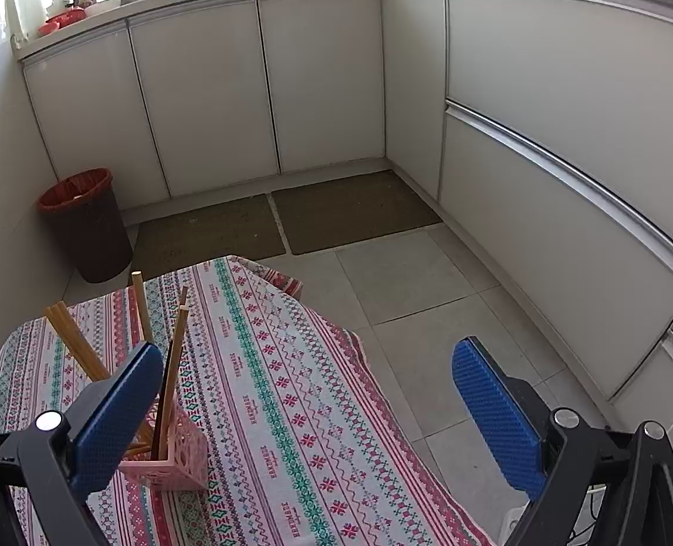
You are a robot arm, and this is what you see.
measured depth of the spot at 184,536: 273 mm
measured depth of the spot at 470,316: 820 mm
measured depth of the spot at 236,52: 909 mm
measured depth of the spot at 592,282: 532 mm
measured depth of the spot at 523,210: 681 mm
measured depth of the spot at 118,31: 737 mm
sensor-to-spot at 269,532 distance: 286 mm
